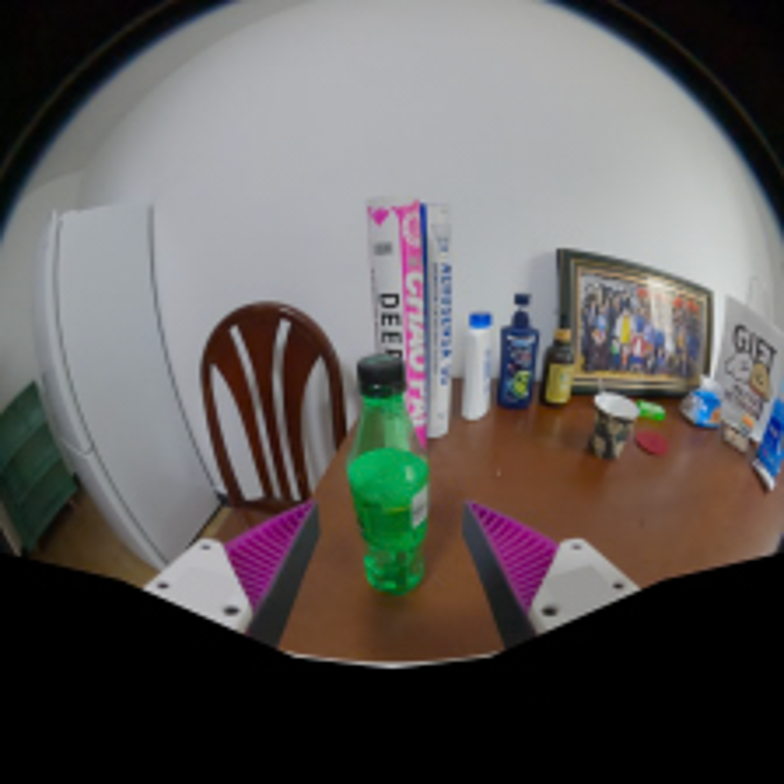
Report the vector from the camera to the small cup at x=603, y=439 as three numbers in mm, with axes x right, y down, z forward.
[364, 83, 430]
